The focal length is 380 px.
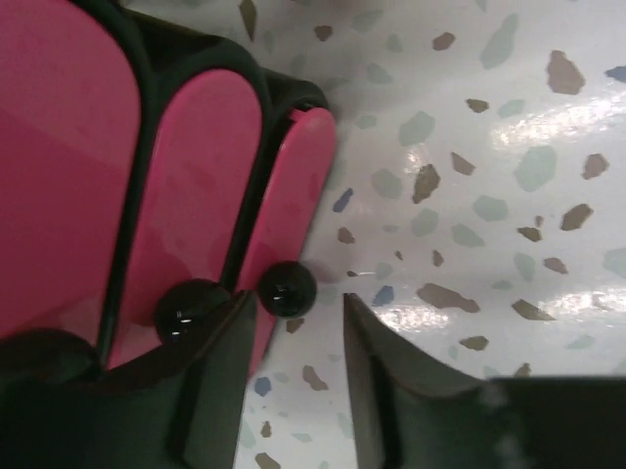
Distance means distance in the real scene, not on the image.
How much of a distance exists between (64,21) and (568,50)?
0.603 feet

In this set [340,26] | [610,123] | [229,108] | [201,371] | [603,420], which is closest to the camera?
[603,420]

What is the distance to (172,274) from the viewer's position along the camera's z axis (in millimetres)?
141

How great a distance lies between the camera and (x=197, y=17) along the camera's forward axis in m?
0.246

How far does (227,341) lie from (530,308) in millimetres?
148

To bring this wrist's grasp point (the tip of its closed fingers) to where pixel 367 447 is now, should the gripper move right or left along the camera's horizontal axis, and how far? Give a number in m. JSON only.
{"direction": "right", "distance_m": 0.018}

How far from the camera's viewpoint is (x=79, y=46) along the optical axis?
3.21 inches

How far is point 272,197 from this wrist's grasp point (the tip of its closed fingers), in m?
0.051

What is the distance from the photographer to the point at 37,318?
0.099 m

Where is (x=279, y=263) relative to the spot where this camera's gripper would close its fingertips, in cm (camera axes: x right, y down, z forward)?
(-1.2, -1.1, 4.9)

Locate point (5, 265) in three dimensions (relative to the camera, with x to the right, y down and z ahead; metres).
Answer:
(-0.073, 0.006, 0.087)

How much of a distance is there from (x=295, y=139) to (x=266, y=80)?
0.028m

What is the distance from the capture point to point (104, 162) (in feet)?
0.320

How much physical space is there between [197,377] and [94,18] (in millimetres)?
80

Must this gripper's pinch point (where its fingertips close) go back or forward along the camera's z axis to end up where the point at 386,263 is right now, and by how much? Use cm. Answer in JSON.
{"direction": "forward", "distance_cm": 6.0}

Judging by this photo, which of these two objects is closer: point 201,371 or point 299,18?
point 201,371

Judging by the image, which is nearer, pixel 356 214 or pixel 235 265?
pixel 235 265

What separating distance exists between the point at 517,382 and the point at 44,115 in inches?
3.89

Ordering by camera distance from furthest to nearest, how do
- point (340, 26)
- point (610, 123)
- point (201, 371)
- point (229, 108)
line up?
point (340, 26) → point (610, 123) → point (229, 108) → point (201, 371)

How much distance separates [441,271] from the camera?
0.196 meters

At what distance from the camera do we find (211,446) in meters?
0.082

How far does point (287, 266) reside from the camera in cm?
19.4

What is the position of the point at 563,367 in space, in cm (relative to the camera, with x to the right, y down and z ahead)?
(11.4, 6.1, 17.6)

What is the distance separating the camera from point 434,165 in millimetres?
191

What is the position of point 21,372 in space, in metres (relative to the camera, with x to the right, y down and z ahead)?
(-0.067, 0.031, 0.085)

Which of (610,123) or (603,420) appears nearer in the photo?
(603,420)

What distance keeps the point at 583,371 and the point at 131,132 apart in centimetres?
20.5
